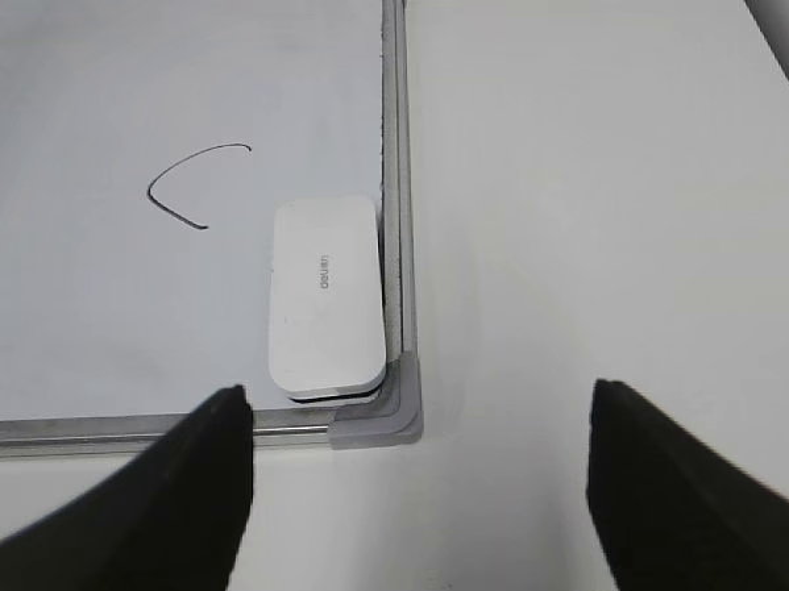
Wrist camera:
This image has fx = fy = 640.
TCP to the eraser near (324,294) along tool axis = 0.23 meters
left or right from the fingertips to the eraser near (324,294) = left
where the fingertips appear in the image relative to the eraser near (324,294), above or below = below
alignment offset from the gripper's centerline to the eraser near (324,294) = 0.05 meters left, 0.08 meters down
